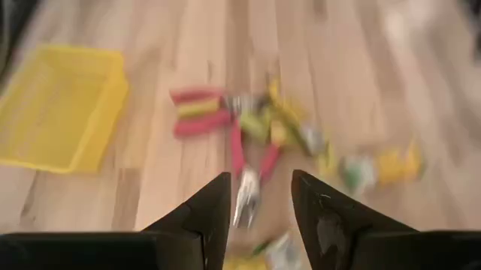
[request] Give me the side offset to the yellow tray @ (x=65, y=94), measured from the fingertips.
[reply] 25.8 cm left
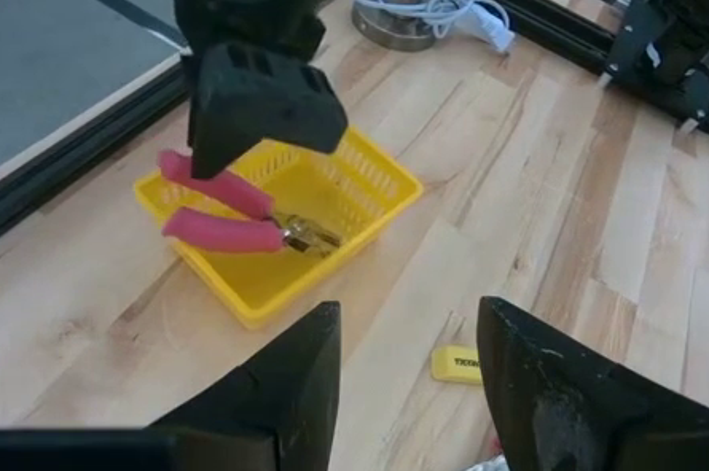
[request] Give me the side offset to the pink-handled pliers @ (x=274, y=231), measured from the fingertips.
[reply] 7.0 cm left
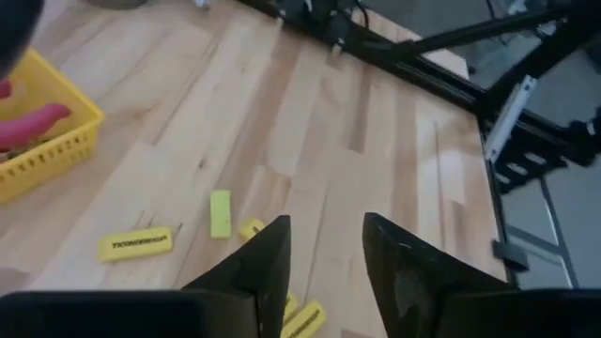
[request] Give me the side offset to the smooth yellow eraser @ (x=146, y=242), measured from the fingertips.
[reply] 15.2 cm left
